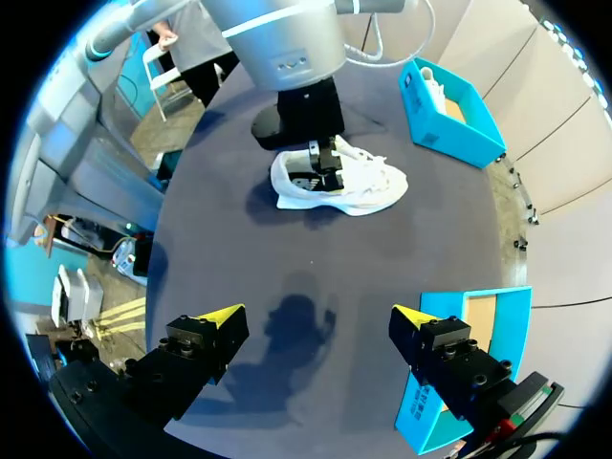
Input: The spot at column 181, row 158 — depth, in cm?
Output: 43.1cm.
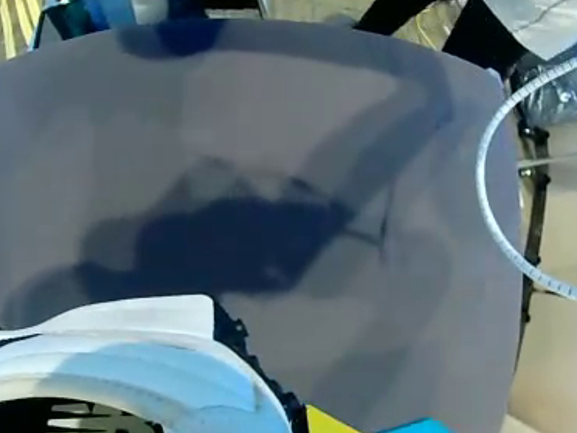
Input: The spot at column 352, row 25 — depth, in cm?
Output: 135.1cm.
